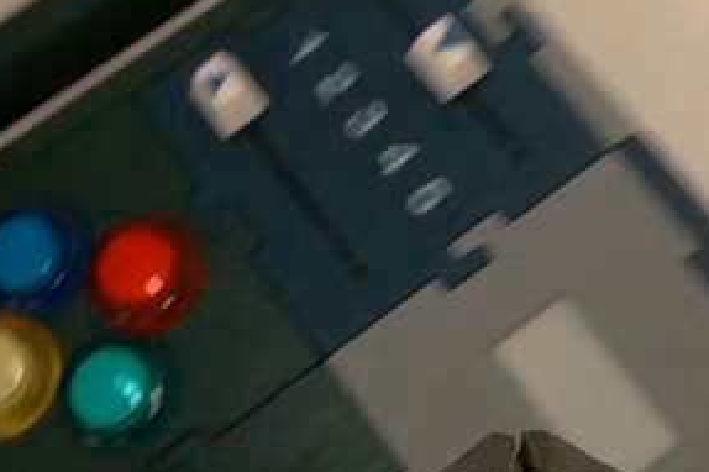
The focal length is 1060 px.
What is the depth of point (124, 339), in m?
0.286
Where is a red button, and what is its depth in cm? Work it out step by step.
Pixel: (146, 273)
Endpoints: (131, 333), (158, 223)
Size in the image = √((158 - 131)² + (333 - 223)²) = 113 px
Actual size ≈ 3.1 cm
Distance = focal length × actual size / size in the image = 1060 × 3.1 / 113 = 29.1 cm
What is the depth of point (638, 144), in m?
0.297
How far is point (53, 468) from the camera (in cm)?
27.8
